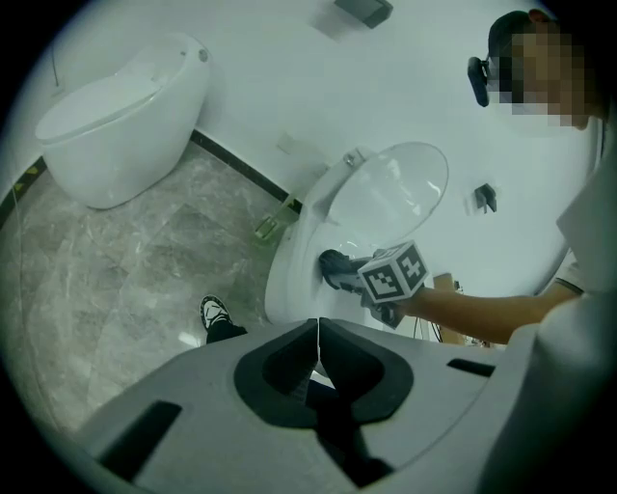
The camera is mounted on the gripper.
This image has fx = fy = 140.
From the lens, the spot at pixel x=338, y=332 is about nine centimetres away.
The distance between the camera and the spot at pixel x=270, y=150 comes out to seventy centimetres.
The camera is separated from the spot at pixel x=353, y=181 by forty-three centimetres.
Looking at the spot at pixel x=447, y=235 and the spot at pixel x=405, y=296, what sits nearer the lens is the spot at pixel x=405, y=296.
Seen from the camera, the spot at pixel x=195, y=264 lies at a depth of fifty-one centimetres.
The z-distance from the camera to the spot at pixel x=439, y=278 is one hundred twenty-four centimetres.
